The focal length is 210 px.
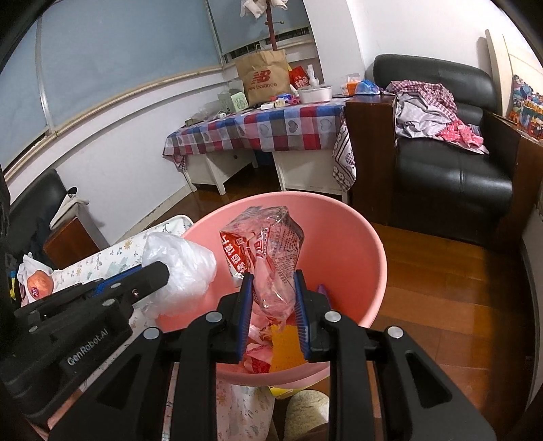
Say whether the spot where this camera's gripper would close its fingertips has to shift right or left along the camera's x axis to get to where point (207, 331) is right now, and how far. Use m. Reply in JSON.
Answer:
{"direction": "left", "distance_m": 0.026}

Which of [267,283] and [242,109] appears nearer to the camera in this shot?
[267,283]

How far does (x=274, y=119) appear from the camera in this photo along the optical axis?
0.864 m

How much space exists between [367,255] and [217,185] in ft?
4.542

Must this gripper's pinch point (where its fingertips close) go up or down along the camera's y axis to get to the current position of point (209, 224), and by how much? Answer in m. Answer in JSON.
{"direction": "up", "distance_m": 0.035}

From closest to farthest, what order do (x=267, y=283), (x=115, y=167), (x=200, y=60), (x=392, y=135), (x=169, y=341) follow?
(x=169, y=341)
(x=267, y=283)
(x=392, y=135)
(x=115, y=167)
(x=200, y=60)

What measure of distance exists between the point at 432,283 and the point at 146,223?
1770 millimetres

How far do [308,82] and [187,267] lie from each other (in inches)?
63.76

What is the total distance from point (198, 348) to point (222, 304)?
0.103ft

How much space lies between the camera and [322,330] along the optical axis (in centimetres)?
7.4

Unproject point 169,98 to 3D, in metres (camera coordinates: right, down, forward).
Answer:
(-0.808, -0.976, 1.282)

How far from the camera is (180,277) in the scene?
0.455 feet

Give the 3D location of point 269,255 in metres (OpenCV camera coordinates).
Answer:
(-0.001, 0.019, 0.119)

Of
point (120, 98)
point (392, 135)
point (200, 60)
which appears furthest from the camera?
point (200, 60)

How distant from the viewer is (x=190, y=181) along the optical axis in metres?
1.636

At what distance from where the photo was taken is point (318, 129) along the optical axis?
798 mm

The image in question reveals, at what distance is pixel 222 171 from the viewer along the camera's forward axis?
1.452 m

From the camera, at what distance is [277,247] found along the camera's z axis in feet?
0.405

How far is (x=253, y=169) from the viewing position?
1.713 m

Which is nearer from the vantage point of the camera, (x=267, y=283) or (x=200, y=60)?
(x=267, y=283)

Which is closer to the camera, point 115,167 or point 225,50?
point 115,167

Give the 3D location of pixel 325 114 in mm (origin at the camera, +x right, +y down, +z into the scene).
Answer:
(212, -435, 735)

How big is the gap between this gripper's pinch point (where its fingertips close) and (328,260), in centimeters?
16.8

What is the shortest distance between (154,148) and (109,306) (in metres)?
1.618

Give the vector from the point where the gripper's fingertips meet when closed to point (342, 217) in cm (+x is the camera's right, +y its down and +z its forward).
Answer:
(7.6, -4.3, 9.3)

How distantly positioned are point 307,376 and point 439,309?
0.693m

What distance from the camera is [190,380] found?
0.046m
